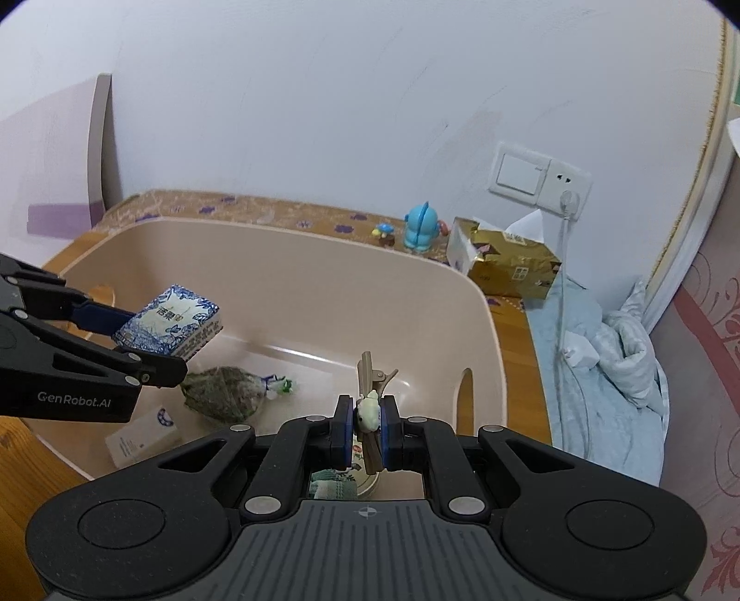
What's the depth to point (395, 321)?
Estimated at 0.273 m.
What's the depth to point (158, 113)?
Estimated at 0.500 m.
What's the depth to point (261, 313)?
Estimated at 0.295 m.
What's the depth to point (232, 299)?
Estimated at 0.292 m.
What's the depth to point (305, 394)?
Estimated at 0.279 m.
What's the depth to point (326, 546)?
Estimated at 0.047 m.
